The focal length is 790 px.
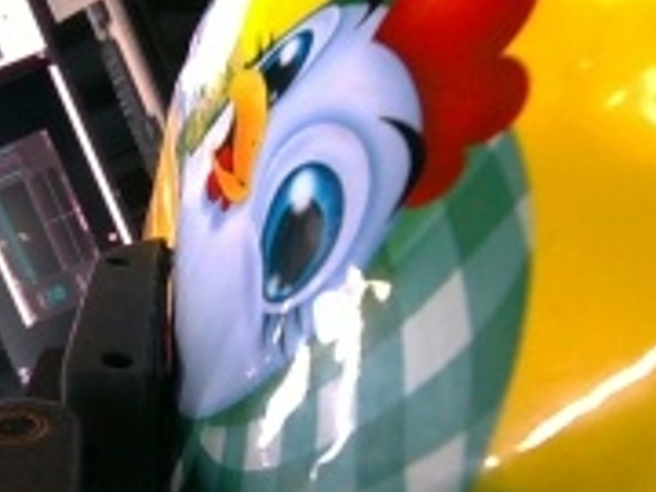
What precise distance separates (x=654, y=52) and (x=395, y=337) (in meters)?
0.028

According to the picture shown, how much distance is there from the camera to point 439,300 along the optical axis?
0.217 ft

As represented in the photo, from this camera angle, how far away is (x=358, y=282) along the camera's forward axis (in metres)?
0.072

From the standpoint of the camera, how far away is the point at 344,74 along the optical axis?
78 millimetres

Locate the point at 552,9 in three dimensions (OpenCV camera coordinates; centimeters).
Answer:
(1.7, -1.8, 6.5)

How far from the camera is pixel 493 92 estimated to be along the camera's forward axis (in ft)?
0.219

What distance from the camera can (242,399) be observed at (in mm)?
81

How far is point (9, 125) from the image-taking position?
5.888 feet

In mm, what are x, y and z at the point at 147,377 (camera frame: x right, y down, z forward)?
(-22, 16, 92)

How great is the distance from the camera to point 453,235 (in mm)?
66

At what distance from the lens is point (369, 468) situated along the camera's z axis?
0.220ft

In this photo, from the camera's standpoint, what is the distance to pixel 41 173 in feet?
5.930

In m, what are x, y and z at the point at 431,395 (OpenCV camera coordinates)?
(0.008, 0.012, 0.064)

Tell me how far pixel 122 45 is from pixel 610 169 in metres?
1.517

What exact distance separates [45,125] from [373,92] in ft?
6.139
